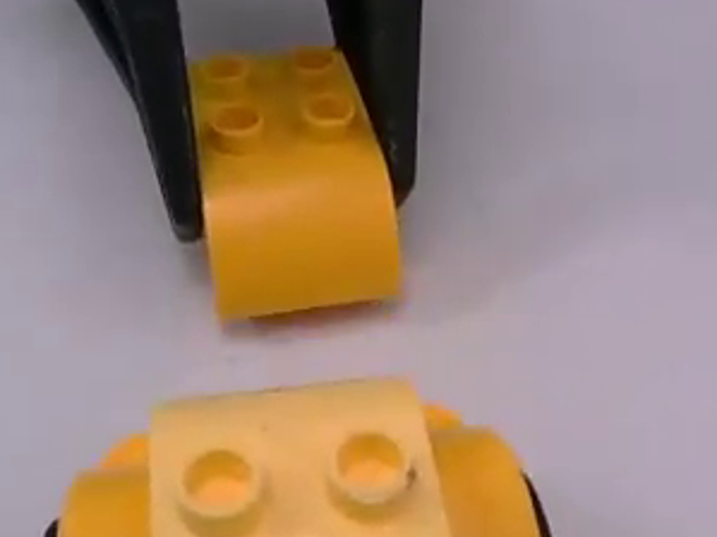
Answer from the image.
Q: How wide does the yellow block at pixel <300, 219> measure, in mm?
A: 31
